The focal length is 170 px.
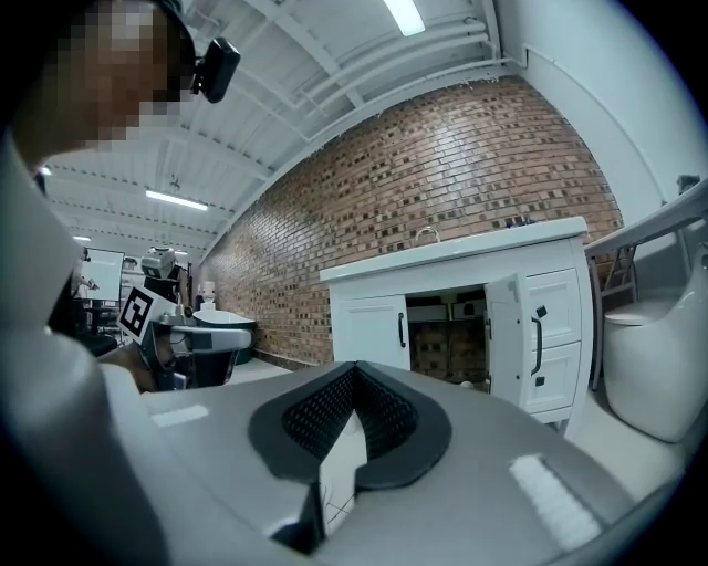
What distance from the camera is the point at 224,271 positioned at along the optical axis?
3.282 meters

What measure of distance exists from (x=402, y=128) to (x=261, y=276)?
2.332 metres

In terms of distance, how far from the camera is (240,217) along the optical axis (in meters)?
2.922

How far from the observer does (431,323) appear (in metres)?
0.942

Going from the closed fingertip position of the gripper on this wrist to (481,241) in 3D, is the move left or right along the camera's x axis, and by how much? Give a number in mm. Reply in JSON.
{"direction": "right", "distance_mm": 380}

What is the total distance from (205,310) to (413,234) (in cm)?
390.8

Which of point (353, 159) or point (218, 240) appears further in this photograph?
point (218, 240)

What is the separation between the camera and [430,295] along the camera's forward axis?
0.648 meters

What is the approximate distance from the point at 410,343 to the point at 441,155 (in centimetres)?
130.7

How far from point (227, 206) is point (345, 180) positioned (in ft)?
11.243

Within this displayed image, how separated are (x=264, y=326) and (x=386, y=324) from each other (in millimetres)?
2000

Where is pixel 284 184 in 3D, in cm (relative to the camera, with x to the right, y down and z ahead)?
(-96.2, -133.0, 200.0)

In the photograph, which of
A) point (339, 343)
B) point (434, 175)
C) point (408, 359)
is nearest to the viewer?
point (408, 359)

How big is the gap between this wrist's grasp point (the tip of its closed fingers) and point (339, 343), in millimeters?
659

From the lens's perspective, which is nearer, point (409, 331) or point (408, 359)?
point (408, 359)

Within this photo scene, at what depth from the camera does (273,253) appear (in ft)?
6.485

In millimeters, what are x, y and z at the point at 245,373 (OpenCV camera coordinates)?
(-1293, 1078, 1610)

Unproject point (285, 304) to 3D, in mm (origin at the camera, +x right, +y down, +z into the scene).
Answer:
(-768, 258, 1764)

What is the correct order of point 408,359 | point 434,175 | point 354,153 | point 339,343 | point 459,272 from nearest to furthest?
1. point 459,272
2. point 408,359
3. point 339,343
4. point 434,175
5. point 354,153

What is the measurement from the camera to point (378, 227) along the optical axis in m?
1.179

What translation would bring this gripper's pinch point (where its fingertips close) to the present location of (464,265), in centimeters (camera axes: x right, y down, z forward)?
(35.3, -10.2, 37.1)

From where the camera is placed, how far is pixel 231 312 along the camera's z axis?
284.7 cm

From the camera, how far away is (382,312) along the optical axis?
623 mm

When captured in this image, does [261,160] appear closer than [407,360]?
No

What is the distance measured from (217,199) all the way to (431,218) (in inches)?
163.96

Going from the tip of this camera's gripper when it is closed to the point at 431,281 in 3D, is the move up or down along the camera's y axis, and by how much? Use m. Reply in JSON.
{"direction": "up", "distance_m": 0.053}

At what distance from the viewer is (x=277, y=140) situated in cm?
185.6
